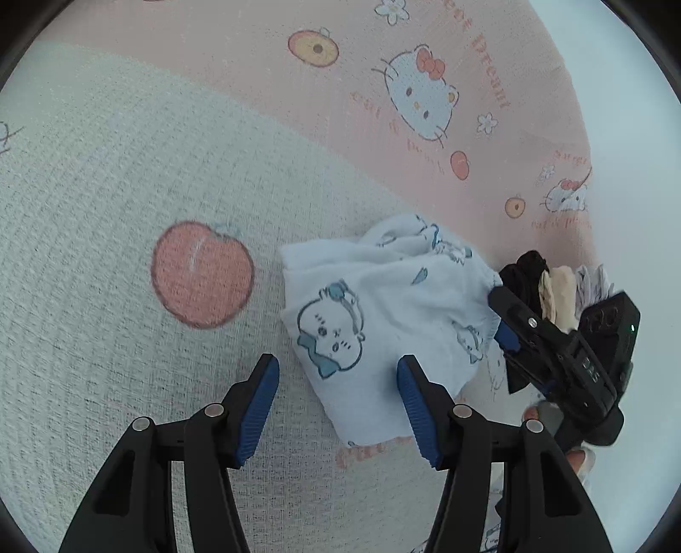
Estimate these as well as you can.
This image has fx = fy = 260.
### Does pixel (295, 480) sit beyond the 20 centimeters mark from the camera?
Nope

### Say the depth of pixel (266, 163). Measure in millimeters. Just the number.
162

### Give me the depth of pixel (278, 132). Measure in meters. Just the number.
0.179

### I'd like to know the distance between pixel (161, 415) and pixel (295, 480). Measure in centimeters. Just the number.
7.4

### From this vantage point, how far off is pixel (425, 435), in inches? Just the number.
3.0

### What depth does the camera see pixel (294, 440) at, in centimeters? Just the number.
11.8

